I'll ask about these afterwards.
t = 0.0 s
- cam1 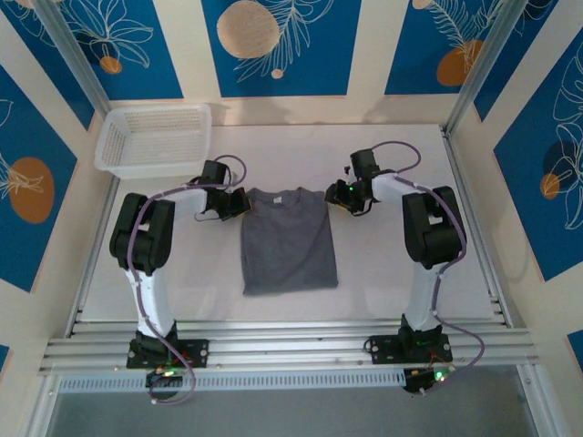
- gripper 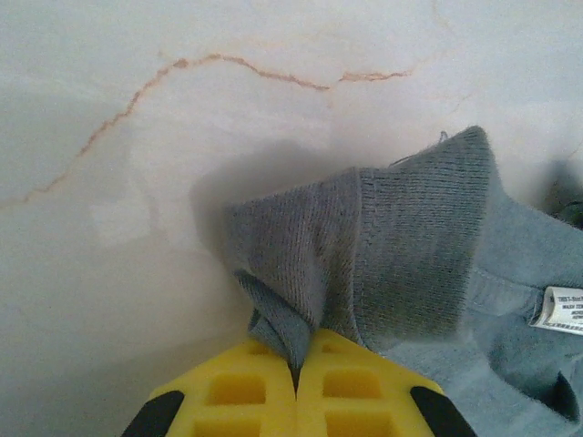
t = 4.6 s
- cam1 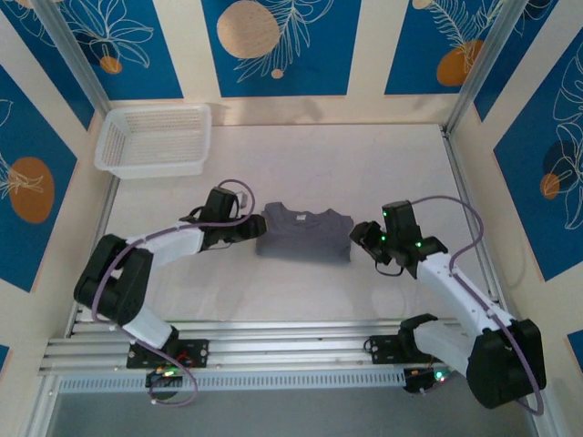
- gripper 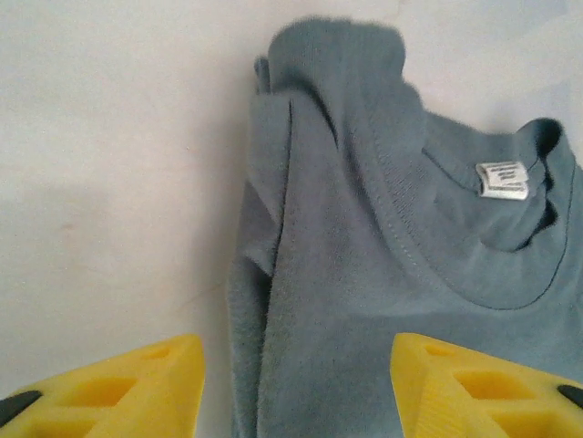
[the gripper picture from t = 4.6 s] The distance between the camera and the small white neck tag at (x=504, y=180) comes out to 16.2cm.
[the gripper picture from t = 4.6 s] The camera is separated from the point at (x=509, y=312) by 16.6cm.
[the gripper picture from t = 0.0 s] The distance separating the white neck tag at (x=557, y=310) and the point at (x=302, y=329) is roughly 8.9cm.
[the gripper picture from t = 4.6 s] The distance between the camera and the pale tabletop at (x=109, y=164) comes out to 11.2cm.
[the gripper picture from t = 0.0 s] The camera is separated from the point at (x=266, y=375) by 6.9cm.
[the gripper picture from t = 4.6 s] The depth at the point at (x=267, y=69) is 13.0cm.
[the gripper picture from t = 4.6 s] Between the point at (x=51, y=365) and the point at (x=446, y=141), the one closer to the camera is the point at (x=51, y=365).
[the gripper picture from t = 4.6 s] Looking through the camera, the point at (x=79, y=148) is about 10.7cm away.
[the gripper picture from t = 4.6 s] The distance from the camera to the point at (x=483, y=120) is 23.1cm.
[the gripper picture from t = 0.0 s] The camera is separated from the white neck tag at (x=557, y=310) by 11.2cm.
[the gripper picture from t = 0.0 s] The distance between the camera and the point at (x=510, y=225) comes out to 10.1cm.
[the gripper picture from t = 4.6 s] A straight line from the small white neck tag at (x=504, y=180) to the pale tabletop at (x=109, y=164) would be 16.2cm long.
